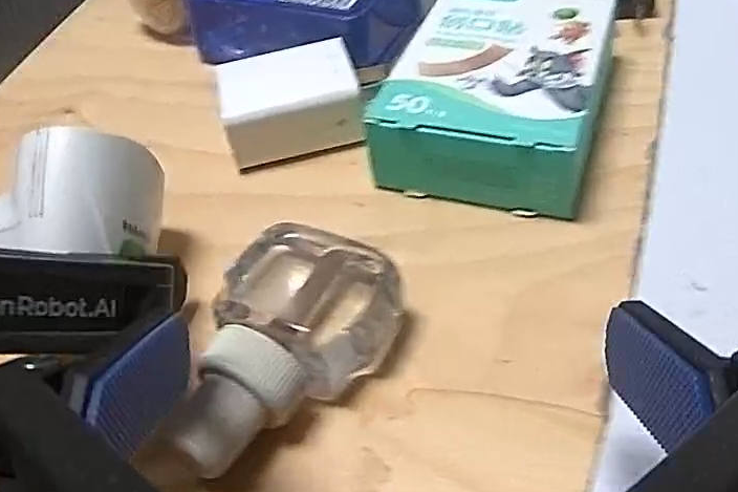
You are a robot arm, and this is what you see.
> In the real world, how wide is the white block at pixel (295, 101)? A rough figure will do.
About 48 mm
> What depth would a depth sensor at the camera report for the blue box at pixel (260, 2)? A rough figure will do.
About 305 mm
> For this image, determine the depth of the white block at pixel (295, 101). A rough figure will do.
About 262 mm
